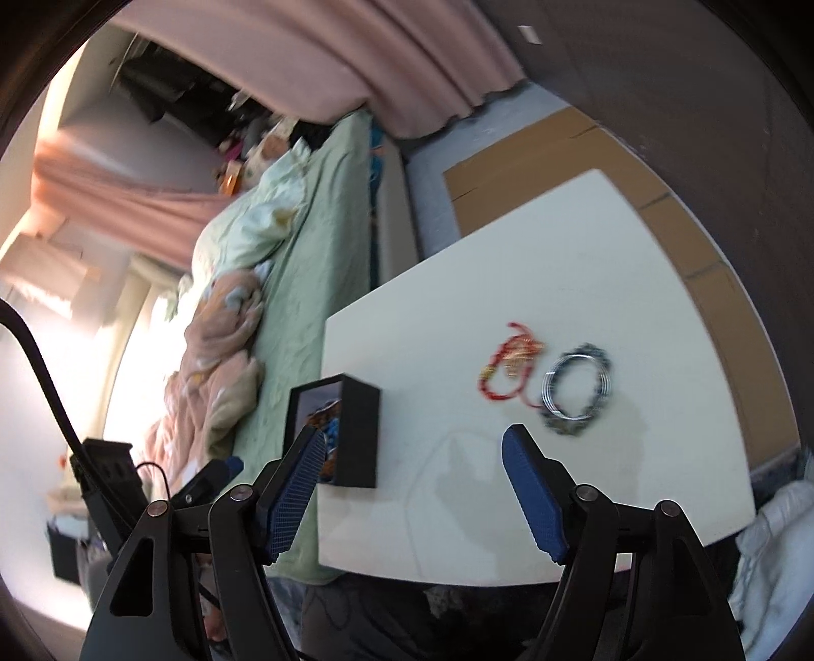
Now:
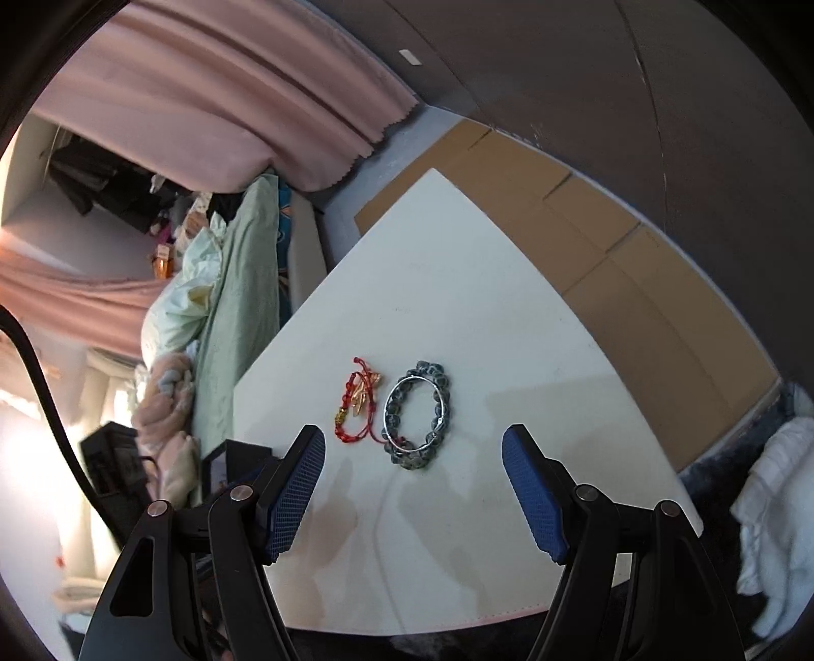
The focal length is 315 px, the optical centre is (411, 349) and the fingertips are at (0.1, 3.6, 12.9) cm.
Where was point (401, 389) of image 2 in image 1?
[566, 363]
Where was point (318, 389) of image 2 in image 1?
[457, 341]
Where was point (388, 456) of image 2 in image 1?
[539, 419]
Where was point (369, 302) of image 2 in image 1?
[528, 273]
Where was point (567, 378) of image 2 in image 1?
[700, 384]
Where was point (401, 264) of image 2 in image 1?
[566, 249]
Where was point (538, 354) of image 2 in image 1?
[683, 363]
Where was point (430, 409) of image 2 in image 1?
[590, 386]
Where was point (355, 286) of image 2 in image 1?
[510, 253]
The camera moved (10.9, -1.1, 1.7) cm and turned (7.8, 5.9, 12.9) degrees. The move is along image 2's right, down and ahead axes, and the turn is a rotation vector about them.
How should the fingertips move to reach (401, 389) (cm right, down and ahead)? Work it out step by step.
Same point in image 1: (566, 363)
Lens distortion: too large to triangulate
Depth by eye ≈ 22.6 cm
Right of the camera = (x − centre x) × depth / focal length = (401 − 411) × 22.6 / 315 = -0.7 cm
Down from the camera = (y − centre y) × depth / focal length = (389 − 349) × 22.6 / 315 = 2.9 cm
Offset = (right, down, depth) − fingertips = (-0.7, 2.9, 22.6) − (0.1, 3.6, 12.9) = (-0.8, -0.7, 9.7) cm
Between the fingers? no
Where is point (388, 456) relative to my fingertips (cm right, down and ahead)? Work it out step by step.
Same point in image 1: (539, 419)
Lens distortion: too large to triangulate
Depth by eye ≈ 21.8 cm
Right of the camera ≈ -1.7 cm
Down from the camera ≈ 7.8 cm
Offset = (right, down, depth) − fingertips = (-1.7, 7.8, 21.8) − (0.1, 3.6, 12.9) = (-1.8, 4.2, 8.9) cm
Between the fingers? no
